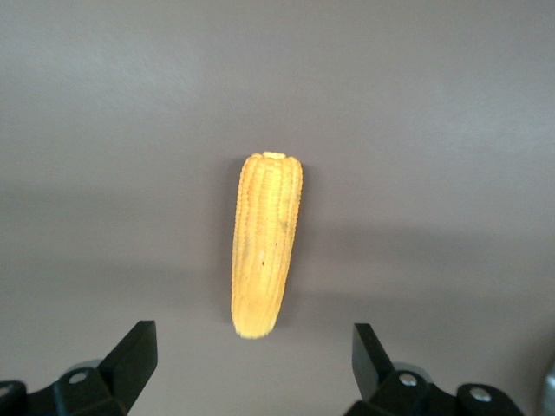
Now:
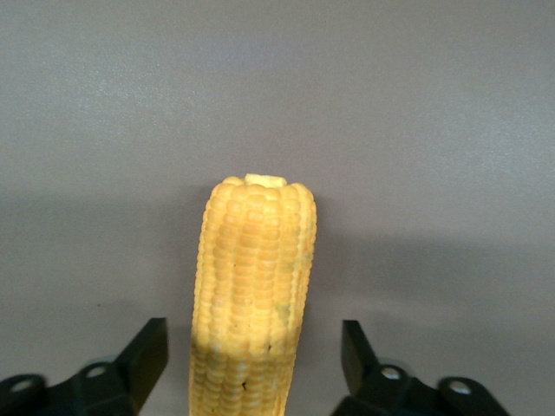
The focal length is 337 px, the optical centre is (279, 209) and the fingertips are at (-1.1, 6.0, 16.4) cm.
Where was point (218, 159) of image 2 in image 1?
[245, 142]
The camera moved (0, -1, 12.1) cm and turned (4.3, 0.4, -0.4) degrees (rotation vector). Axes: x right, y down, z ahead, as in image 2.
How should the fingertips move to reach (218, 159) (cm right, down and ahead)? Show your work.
Same point in image 1: (245, 142)
Lens distortion: small
Without the rotation = (245, 142) rotated by (-4.3, -0.4, 0.4) degrees = (243, 168)
Disparity in x = 243 - 218 = 25 px
Pixels from centre = 243 - 279 = -36 px
Depth = (focal length * move right - pixels from centre * move ahead) / disparity = (337 * 0 - (-36) * 12.1) / 25 = (0 - (-435.6)) / 25 = 435.6 / 25 = 17.4 cm
Right of the camera = (x - centre x) * depth / focal length = (218 - 279) * 17.4 / 337 = -3.1 cm
Down from the camera = (y - centre y) * depth / focal length = (159 - 209) * 17.4 / 337 = -2.6 cm
Offset = (right, down, depth) - fingertips = (-3.1, -2.6, 17.4) - (-1.1, 6.0, 16.4) = (-2.0, -8.6, 1.0) cm
If I closed now, would that point be between the fingertips? no
